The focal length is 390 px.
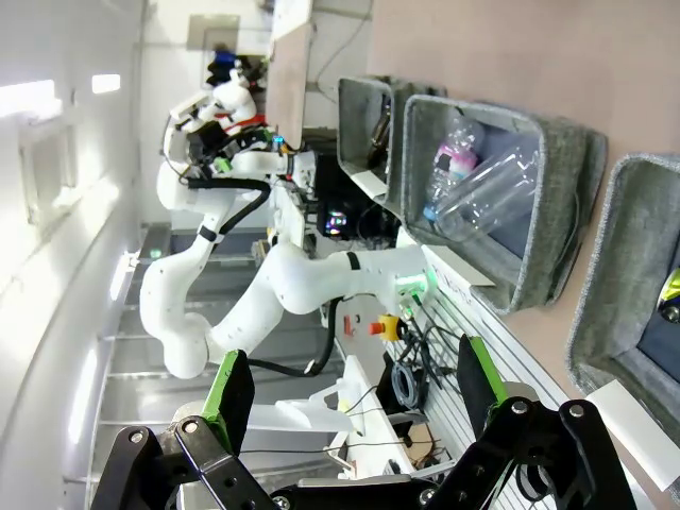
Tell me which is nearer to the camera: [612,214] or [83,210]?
[612,214]

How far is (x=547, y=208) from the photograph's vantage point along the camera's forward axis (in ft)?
1.002

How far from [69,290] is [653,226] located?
3236mm

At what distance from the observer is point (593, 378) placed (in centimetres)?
27.8

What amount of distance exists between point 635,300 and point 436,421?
66.1 cm

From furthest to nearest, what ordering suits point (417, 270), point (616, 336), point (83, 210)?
point (83, 210) → point (417, 270) → point (616, 336)

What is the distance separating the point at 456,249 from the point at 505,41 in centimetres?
28.8

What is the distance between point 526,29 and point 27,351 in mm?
2710

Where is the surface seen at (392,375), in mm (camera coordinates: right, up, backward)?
(156, -285, -977)

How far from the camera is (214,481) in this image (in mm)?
78

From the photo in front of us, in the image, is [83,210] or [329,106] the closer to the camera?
[329,106]

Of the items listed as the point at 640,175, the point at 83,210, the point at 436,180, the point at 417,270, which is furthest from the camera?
the point at 83,210

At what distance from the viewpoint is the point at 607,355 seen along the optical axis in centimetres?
29.8

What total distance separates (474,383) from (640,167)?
0.221 m

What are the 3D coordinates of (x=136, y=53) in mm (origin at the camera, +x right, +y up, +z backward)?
(-2240, 2427, -3560)

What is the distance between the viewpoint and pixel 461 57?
19.60 inches

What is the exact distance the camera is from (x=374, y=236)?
179.8cm

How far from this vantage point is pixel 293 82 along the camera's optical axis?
4.959 ft

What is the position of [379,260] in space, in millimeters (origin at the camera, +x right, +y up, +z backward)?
(101, 12, -834)

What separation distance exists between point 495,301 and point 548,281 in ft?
0.206

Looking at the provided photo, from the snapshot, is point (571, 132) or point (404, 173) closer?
point (571, 132)

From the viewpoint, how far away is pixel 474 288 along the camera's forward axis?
0.423 m

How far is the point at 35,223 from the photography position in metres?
2.033
